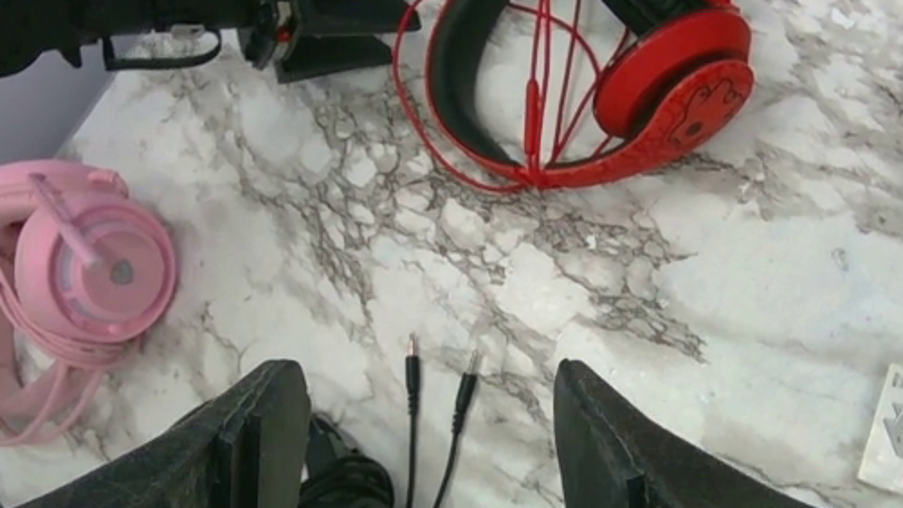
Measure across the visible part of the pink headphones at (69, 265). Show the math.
Physical size: about 20.0 cm
Opposite edges: (45, 440), (83, 167)
Size in pixels = sqrt((83 - 45)^2 + (440 - 167)^2) = 276 px
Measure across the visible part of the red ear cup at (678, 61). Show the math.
Physical size: about 8.2 cm
Opposite edges: (595, 114), (743, 21)
Size in pixels = sqrt((743 - 595)^2 + (114 - 21)^2) = 175 px
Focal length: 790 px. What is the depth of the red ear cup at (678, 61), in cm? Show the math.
Depth = focal length * physical size / size in pixels = 790 * 8.2 / 175 = 37.0 cm
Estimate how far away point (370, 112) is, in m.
0.544
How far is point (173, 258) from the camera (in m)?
0.561
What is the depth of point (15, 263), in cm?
54.8
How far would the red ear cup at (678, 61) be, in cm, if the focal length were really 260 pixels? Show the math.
Depth = focal length * physical size / size in pixels = 260 * 8.2 / 175 = 12.2 cm
